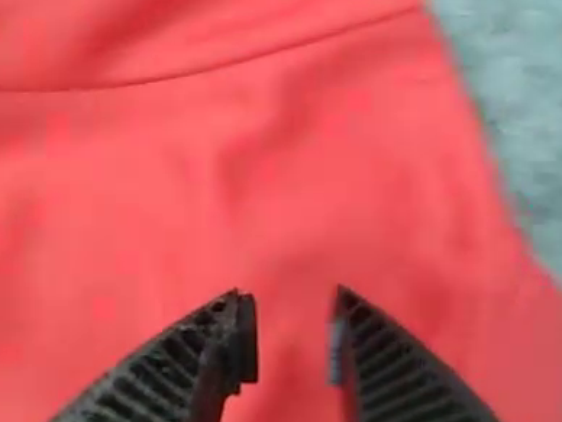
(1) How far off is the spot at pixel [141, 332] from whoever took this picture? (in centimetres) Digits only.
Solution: 14.3
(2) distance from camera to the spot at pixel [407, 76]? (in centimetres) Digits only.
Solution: 15.8
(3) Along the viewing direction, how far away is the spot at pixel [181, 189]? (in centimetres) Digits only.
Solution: 14.8
